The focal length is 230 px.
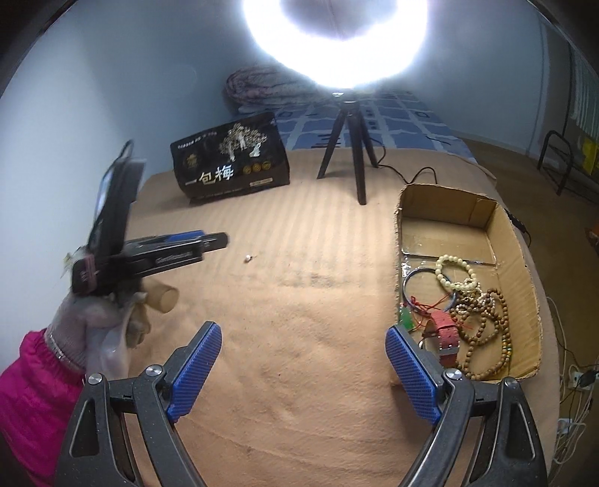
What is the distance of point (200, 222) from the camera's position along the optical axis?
0.43 metres

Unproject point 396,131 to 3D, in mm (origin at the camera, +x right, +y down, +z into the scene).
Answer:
(299, -404, 599)

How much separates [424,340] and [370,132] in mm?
640

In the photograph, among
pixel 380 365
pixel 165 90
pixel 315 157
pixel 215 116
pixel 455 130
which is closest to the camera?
pixel 380 365

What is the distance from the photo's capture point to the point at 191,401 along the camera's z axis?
7.4 cm

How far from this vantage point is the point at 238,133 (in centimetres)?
38.2

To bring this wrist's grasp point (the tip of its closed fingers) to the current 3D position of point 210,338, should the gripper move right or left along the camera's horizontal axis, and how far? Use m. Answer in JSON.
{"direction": "left", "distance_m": 0.046}

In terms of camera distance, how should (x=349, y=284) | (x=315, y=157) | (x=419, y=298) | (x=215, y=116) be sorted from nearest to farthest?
1. (x=419, y=298)
2. (x=349, y=284)
3. (x=315, y=157)
4. (x=215, y=116)

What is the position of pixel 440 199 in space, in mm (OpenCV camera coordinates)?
(208, -91, 292)

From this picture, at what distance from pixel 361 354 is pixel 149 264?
0.725 feet

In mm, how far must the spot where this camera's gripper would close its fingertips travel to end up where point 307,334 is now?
134

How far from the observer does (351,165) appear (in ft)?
1.54

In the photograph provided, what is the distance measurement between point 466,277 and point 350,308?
0.548ft

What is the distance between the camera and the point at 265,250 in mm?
349

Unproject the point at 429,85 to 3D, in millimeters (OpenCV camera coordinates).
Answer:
(864, -1179, 1029)

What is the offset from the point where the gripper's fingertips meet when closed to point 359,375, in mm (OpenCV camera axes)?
(59, 84, 86)

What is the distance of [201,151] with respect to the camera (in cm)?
40.0

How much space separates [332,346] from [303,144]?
0.56m

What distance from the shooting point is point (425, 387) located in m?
0.07

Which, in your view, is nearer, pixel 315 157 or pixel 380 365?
pixel 380 365

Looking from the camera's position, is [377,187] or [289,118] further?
[289,118]

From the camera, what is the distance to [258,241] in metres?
0.36

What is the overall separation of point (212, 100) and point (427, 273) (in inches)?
45.17

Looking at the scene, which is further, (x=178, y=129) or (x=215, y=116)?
(x=215, y=116)

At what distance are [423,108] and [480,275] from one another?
3.176 feet

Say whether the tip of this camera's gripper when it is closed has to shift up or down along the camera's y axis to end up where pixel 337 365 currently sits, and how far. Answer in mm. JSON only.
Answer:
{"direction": "down", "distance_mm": 76}

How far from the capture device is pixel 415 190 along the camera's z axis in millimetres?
297
